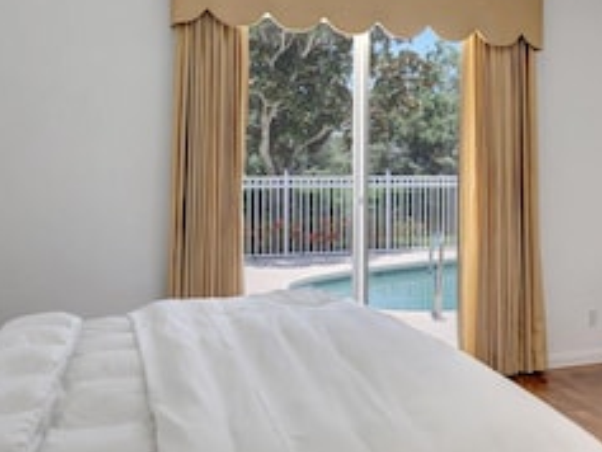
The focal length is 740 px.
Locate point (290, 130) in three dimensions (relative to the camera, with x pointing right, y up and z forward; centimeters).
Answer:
(-4, 55, 422)

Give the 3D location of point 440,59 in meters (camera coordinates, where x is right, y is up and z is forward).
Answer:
(0.87, 1.03, 4.42)

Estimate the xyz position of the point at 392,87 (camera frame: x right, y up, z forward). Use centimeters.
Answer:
(56, 84, 436)

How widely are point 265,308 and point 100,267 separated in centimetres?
140

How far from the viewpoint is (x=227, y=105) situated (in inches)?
157

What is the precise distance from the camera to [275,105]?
4188mm

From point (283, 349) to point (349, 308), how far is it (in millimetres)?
585

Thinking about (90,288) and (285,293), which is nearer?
(285,293)

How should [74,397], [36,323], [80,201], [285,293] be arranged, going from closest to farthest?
[74,397] < [36,323] < [285,293] < [80,201]

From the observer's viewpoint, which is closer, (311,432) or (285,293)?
(311,432)

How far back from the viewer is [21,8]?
375 cm

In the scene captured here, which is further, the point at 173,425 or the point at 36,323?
the point at 36,323

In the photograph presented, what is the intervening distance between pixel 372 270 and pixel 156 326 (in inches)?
80.6

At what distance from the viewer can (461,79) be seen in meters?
4.43

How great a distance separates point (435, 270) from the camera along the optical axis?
4.60 meters

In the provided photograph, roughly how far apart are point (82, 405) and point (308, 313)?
2.99 ft

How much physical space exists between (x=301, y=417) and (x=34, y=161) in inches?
101

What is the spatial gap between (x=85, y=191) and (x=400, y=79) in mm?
1870

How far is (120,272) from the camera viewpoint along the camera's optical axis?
399 centimetres

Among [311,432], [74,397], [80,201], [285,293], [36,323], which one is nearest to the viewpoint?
[311,432]

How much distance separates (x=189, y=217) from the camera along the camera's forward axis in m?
3.97

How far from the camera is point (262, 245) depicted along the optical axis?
423cm

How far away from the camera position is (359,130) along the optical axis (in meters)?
4.31
